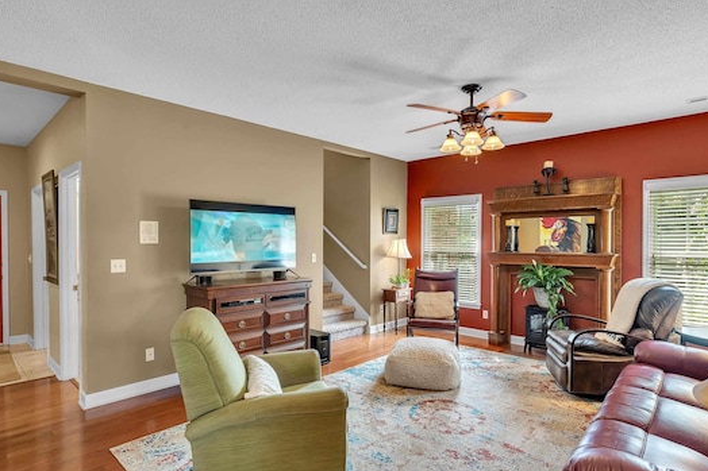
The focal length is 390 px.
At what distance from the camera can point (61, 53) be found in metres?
2.74

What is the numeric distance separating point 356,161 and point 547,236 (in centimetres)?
292

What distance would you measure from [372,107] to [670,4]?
2.28 m

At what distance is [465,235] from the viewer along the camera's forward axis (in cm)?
579

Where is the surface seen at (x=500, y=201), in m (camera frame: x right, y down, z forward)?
(1.96, -0.45, 5.24)

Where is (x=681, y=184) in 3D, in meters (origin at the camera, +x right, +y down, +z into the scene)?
(3.37, -0.53, 4.00)

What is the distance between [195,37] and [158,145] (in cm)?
145

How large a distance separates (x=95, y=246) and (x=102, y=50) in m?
1.52

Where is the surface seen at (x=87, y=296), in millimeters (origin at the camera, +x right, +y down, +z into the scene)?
(-2195, 503, 3258)

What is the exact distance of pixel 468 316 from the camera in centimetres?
575

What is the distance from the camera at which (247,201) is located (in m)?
4.30

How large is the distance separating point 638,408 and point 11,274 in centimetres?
678

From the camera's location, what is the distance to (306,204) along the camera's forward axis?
490 cm

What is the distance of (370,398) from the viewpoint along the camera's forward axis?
339 cm

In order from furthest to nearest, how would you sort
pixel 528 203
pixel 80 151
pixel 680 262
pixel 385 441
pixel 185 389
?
pixel 528 203, pixel 680 262, pixel 80 151, pixel 385 441, pixel 185 389

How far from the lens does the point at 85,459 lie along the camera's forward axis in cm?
249

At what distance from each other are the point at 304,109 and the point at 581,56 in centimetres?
237

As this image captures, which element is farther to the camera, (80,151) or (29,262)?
(29,262)

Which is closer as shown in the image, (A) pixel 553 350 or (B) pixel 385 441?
(B) pixel 385 441

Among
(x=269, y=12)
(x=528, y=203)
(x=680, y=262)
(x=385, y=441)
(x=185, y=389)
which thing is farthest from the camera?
(x=528, y=203)

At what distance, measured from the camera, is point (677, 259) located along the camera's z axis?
4.04 meters

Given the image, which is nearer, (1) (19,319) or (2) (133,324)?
(2) (133,324)

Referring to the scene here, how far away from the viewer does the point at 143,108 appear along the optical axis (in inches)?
140
